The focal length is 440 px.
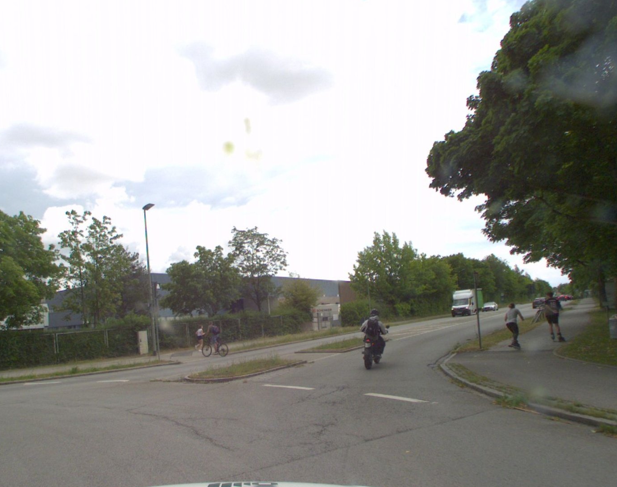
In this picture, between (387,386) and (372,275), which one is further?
(372,275)

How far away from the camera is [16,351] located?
20430 mm

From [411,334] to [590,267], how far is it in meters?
9.52

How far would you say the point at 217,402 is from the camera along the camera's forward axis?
323 inches

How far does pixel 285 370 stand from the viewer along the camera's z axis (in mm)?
13747

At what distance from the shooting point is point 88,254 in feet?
91.4

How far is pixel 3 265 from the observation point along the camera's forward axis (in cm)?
1857

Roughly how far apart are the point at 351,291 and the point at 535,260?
33860mm

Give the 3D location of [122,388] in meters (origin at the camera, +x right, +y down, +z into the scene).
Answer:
(-5.33, 4.03, 11.34)

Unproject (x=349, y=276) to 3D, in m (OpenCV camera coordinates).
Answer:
(4.85, 4.31, 57.58)

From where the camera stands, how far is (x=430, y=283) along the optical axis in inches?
2605

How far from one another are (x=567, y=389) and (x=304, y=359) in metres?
9.33

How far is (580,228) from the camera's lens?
1845 centimetres

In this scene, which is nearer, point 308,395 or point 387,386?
point 308,395

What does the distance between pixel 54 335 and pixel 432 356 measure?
1963 centimetres

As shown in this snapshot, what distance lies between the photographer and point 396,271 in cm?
5992

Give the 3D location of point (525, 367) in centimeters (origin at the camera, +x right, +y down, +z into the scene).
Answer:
(490, 288, 1068)

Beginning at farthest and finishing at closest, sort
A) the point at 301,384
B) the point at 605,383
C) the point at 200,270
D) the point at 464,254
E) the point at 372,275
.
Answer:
the point at 464,254, the point at 372,275, the point at 200,270, the point at 301,384, the point at 605,383

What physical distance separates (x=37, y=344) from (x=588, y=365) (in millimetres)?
23694

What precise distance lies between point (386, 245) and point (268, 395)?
47.5 metres

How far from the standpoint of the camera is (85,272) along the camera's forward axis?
24.6 meters

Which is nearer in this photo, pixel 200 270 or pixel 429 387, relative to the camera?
pixel 429 387

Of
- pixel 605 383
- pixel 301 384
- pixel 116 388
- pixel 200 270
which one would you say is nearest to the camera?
pixel 605 383
